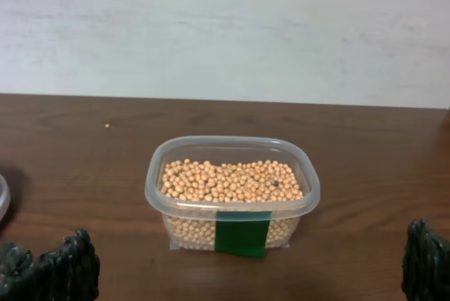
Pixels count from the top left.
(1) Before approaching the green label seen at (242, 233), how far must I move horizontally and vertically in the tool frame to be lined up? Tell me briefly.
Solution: It's 0.001 m left and 0.106 m down.
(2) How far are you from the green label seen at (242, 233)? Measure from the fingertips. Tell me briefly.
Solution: 0.178 m away.
